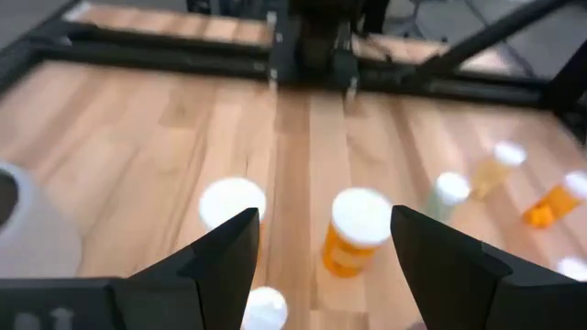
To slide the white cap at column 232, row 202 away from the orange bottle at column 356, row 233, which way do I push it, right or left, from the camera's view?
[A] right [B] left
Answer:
B
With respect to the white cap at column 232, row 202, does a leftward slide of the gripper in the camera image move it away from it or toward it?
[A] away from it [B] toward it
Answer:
B
